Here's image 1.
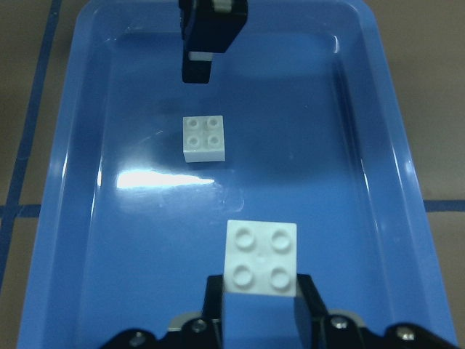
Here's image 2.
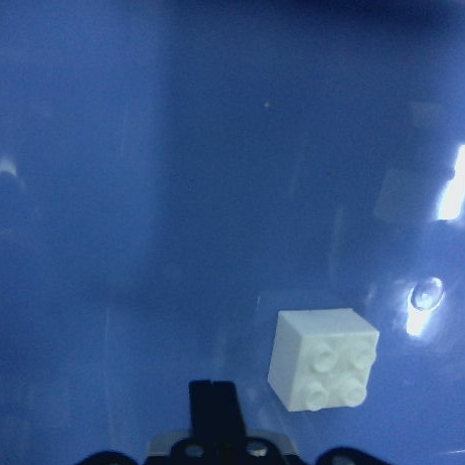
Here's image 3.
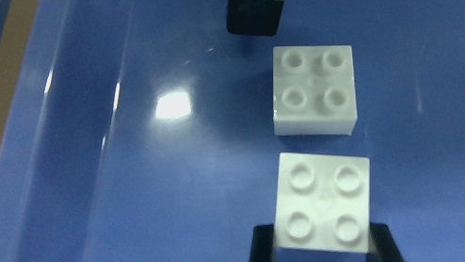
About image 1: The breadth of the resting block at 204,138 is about 3.1 cm.
